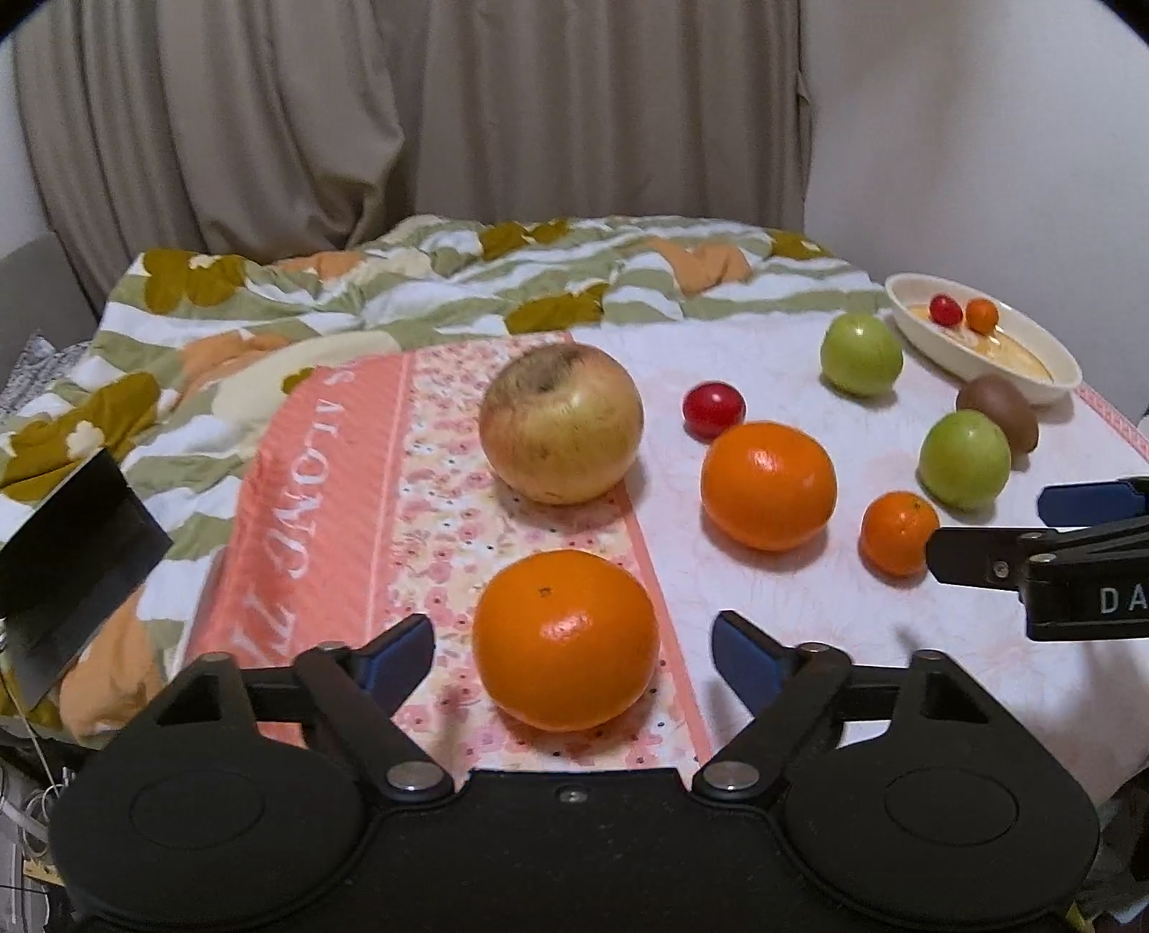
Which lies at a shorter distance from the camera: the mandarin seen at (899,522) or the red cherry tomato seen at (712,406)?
mandarin
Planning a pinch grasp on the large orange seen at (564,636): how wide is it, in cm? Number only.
5.7
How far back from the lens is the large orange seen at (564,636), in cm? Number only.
14.7
